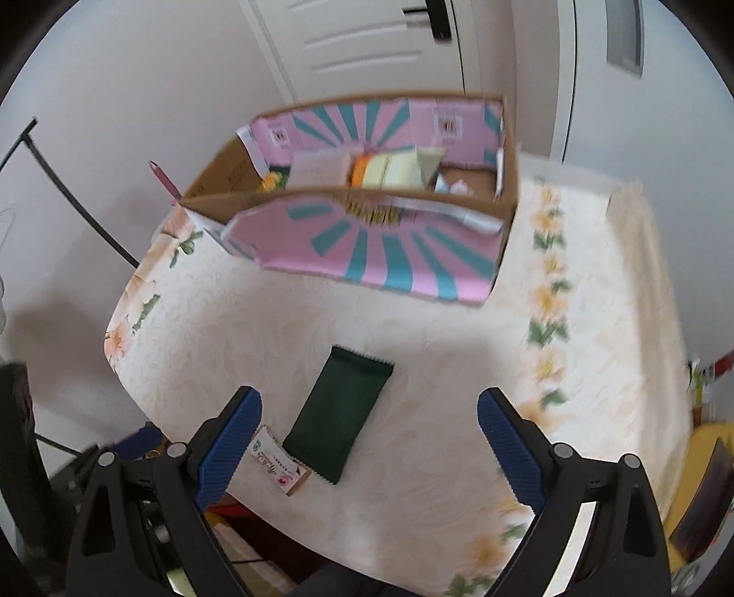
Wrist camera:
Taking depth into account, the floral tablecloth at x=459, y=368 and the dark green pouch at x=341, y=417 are nine centimetres apart.
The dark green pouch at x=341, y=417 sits nineteen centimetres from the camera.
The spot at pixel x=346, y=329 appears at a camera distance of twenty-three centimetres.
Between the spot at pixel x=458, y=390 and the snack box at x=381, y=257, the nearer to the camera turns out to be the spot at pixel x=458, y=390.
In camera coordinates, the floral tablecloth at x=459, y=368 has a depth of nineteen centimetres.
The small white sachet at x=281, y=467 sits eighteen centimetres from the camera.
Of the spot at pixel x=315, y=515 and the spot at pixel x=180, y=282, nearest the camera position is the spot at pixel x=315, y=515.
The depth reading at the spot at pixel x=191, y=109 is sixty-four centimetres.
